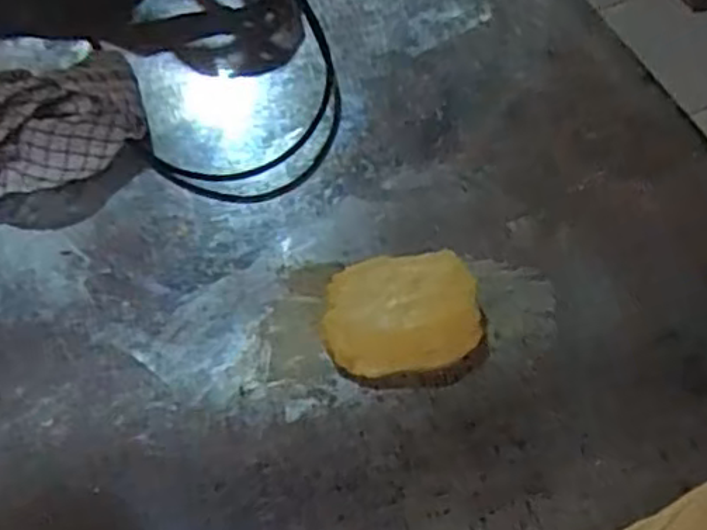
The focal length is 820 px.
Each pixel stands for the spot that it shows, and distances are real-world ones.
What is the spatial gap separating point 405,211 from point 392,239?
1.13 inches

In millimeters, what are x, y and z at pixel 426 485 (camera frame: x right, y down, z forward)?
(46, 137, 496)

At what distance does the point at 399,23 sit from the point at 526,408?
398 millimetres

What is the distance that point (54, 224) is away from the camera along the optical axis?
649 millimetres

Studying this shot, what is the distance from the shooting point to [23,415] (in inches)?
21.43

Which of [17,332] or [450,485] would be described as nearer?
[450,485]

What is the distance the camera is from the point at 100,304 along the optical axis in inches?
23.47

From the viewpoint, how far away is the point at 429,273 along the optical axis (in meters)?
0.56

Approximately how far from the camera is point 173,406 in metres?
0.54

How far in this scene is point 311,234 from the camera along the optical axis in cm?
62.4

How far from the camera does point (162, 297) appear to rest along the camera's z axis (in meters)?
0.60

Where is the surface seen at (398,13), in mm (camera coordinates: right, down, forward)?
(43, -232, 769)

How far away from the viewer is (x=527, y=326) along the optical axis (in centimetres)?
56.4

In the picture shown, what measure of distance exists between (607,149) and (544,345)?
0.20 metres

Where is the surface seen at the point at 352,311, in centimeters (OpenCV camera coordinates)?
(0.0, 3.2, 56.1)

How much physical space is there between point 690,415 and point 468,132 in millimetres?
287

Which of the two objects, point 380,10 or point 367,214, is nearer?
point 367,214

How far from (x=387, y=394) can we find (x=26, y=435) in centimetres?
23.5

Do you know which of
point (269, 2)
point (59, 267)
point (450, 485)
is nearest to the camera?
point (450, 485)

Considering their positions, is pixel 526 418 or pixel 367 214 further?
pixel 367 214

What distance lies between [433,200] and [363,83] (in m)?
0.14

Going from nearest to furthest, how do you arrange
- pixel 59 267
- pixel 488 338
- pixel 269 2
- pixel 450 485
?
pixel 450 485 < pixel 488 338 < pixel 59 267 < pixel 269 2

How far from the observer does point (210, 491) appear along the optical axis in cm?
50.5
